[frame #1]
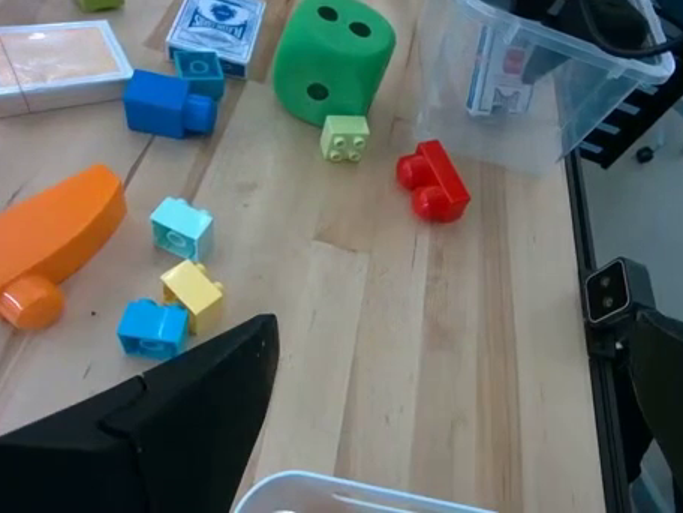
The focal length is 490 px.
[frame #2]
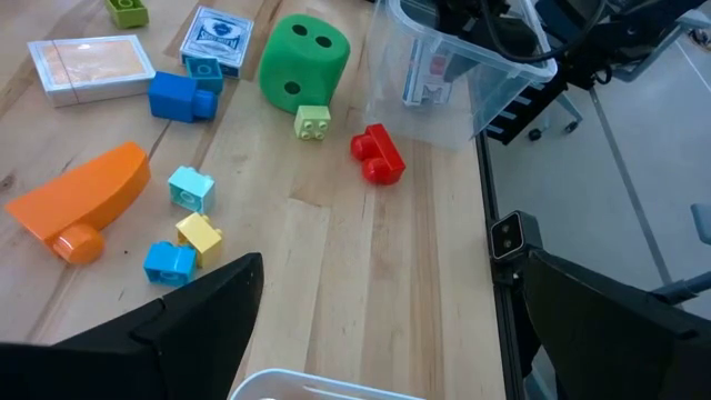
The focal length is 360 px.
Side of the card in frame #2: left.
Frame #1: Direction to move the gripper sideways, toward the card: left.
